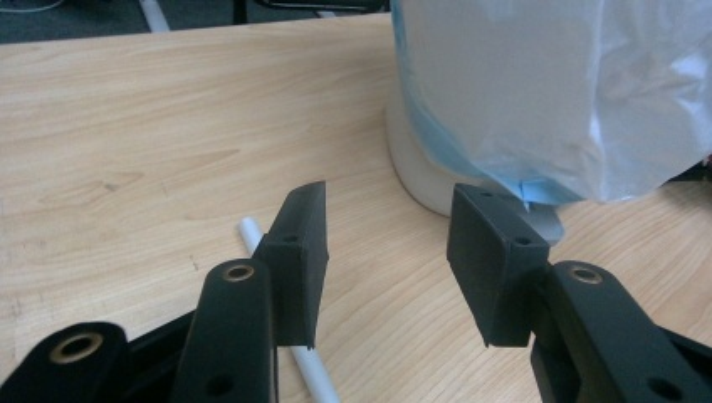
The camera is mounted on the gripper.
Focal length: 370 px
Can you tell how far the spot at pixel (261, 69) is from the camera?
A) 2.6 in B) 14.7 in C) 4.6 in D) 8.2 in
B)
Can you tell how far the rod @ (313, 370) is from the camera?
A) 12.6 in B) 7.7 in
B)
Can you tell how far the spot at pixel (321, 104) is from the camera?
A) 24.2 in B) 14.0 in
B)
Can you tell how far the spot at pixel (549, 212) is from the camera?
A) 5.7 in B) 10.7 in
B)
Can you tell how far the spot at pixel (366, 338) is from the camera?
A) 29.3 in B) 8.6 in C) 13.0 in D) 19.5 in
B)
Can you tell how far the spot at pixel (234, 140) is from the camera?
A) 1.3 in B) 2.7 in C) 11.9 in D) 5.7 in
C)
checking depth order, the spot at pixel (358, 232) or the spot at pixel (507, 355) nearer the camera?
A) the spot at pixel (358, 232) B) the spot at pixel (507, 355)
B)
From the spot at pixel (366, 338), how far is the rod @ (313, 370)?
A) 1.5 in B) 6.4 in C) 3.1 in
A)
